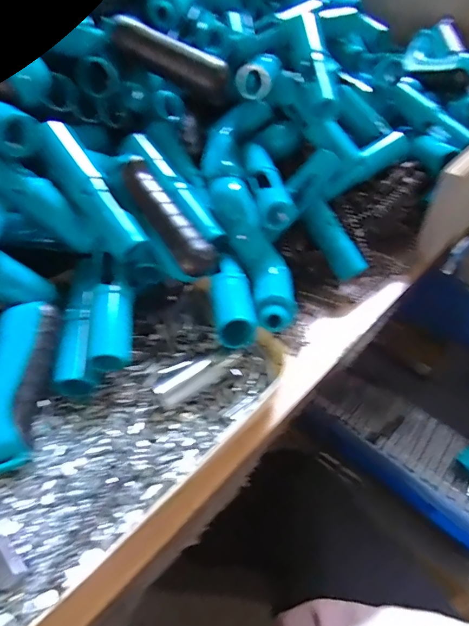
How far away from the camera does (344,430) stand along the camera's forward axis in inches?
19.96

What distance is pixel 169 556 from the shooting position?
0.279 meters

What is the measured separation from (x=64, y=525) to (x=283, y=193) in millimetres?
301

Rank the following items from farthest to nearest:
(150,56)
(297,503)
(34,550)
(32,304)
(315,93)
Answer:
(297,503)
(315,93)
(150,56)
(32,304)
(34,550)

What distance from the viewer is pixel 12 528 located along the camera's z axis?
23.1cm

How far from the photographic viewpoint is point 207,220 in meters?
0.339

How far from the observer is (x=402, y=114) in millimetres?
490

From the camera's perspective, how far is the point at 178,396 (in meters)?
0.289

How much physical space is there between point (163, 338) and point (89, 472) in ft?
0.407

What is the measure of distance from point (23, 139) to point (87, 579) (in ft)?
0.939

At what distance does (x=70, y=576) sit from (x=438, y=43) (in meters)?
0.720

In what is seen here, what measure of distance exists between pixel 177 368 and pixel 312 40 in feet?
1.163

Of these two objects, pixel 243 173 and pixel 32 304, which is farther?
pixel 243 173

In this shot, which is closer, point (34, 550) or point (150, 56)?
point (34, 550)

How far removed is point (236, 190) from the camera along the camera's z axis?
0.344 m

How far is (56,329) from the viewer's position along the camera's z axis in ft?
0.950

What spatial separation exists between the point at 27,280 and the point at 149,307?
10.2cm

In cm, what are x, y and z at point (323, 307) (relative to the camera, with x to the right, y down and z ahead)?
(9.0, -0.6, 40.4)

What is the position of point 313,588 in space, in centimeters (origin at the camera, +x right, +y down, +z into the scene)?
(9.6, 33.3, 47.9)

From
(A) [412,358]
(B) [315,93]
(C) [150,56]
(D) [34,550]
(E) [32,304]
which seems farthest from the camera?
(A) [412,358]

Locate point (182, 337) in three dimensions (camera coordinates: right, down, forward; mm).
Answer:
(-45, 21, 348)

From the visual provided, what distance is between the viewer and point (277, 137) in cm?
41.7

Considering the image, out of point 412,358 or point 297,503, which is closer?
point 297,503
